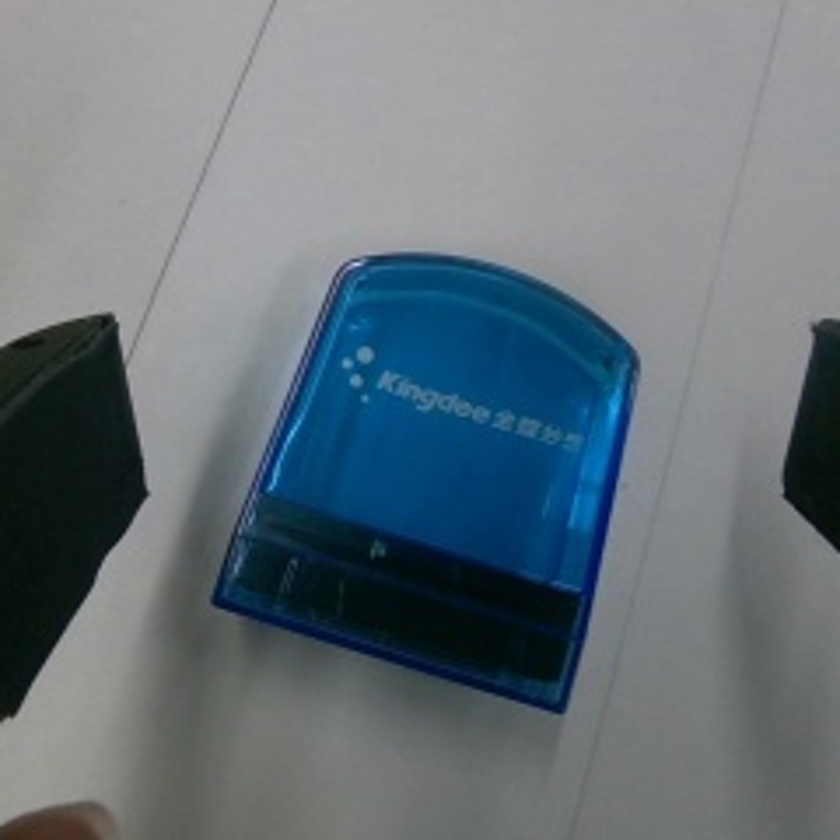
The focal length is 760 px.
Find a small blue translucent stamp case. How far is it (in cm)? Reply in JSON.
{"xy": [432, 474], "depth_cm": 10.6}
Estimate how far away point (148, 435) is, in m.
0.125
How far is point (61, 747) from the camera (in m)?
0.116
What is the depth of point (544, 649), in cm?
10.3
